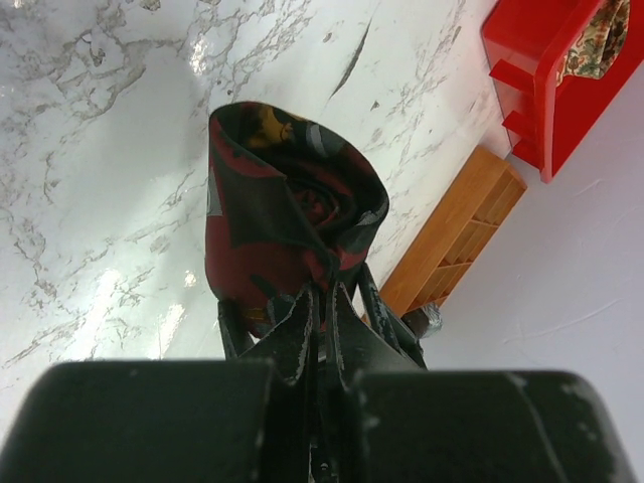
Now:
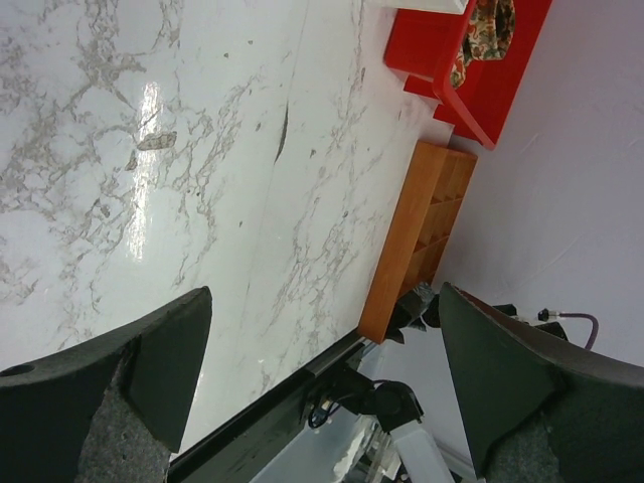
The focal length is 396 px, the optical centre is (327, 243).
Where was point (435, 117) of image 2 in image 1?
[504, 124]
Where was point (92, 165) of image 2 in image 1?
out of view
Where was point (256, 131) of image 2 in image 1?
[323, 42]
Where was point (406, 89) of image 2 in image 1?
[492, 74]
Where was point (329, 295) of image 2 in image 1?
hidden
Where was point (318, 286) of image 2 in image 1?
hidden
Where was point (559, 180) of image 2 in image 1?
[610, 235]
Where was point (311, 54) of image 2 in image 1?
out of view
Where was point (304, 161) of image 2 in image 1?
[362, 111]
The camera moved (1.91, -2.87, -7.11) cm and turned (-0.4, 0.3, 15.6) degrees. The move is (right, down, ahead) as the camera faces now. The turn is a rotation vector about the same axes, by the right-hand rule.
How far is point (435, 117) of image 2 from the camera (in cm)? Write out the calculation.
Match in image 1: (504, 124)
Lens distortion: small
Without the rotation = (504, 124) rotated by (0.4, -0.3, -15.6) degrees = (463, 78)
Parallax in y = 78 - 117 = -39 px
Pixels from centre = 78 - 243 = -165 px
Depth = (focal length * move down - pixels from centre * move ahead) / parallax = (396 * (-2.87) - (-165) * (-7.11)) / (-39) = (-1136.52 - 1173.15) / (-39) = -2309.67 / (-39) = 59.2 cm
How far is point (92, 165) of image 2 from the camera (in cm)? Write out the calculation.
Match in image 1: out of view, so can't triangulate
Depth by eye ≈ 20.4 cm
